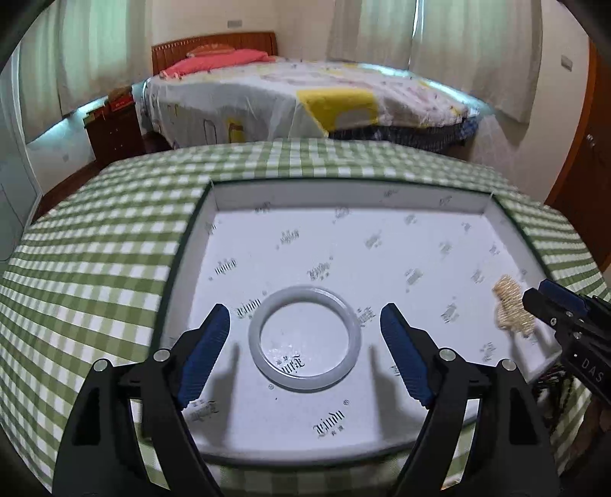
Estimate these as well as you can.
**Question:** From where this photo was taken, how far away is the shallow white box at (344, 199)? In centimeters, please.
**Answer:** 21.7 cm, roughly.

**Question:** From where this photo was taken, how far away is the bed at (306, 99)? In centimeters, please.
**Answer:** 35.1 cm, roughly.

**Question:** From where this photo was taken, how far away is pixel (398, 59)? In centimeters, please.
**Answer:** 114.7 cm, roughly.

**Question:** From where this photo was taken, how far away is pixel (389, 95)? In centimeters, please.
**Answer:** 49.4 cm, roughly.

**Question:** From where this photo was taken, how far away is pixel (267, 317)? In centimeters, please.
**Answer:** 14.4 cm, roughly.

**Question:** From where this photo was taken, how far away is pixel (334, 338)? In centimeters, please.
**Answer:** 13.7 cm, roughly.

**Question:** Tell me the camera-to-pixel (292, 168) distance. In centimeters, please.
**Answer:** 27.2 cm from the camera.

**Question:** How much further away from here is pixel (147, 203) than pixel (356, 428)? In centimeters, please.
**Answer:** Looks like 13.0 cm.

